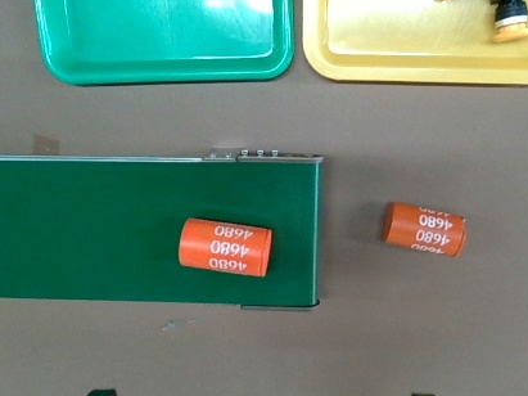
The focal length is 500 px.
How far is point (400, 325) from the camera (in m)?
0.595
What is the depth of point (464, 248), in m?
0.564
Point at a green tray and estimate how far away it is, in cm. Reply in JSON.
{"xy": [199, 10], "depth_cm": 49.9}
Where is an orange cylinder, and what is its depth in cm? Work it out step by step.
Location: (219, 247)
Edges: (181, 241), (268, 253)
Size in pixels = √((268 − 181)² + (253 − 241)²) = 88 px
Physical size ≈ 8.5 cm
Distance from the camera = focal length × physical size ÷ size in pixels = 500 × 8.5 ÷ 88 = 48.3 cm
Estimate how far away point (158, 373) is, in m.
0.629
